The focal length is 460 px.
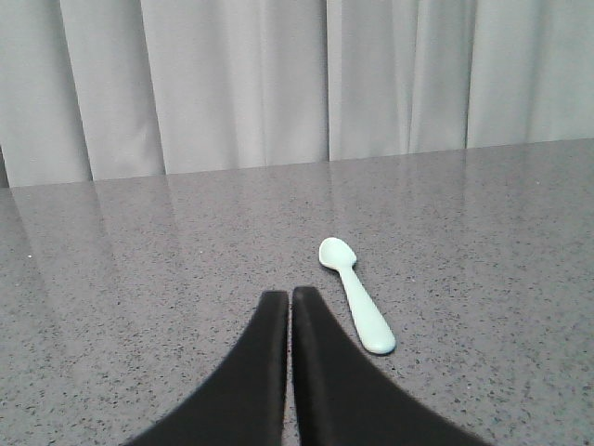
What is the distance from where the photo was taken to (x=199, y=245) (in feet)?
1.578

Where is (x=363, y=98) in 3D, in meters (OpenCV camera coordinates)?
(0.124, -0.167, 0.740)

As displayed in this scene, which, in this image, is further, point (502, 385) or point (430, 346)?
point (430, 346)

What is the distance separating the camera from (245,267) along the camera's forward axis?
0.428 m

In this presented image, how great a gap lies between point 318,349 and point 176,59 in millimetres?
690

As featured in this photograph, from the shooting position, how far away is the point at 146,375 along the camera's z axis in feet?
0.972

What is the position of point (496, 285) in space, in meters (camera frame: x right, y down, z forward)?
(0.165, 0.066, 0.363)

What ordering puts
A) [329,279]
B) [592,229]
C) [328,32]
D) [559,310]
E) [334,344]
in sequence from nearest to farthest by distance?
[334,344] → [559,310] → [329,279] → [592,229] → [328,32]

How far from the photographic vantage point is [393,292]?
36.6 cm

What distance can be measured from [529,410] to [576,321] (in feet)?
0.328

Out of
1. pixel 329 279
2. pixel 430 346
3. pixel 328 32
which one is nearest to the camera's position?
pixel 430 346

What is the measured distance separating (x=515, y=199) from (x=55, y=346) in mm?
489

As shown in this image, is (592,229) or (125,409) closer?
(125,409)

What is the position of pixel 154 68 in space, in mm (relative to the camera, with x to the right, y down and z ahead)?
(-202, -205, 708)

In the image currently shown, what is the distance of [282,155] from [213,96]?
5.81 inches

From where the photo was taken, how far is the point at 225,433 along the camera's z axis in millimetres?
61

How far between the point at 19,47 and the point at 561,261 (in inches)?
29.70

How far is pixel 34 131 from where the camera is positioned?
73.5cm

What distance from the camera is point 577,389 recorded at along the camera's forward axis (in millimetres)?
256

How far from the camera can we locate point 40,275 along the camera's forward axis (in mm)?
447

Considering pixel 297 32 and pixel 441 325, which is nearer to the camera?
pixel 441 325

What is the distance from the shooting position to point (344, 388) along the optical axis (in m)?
0.074

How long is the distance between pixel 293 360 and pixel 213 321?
25.2cm
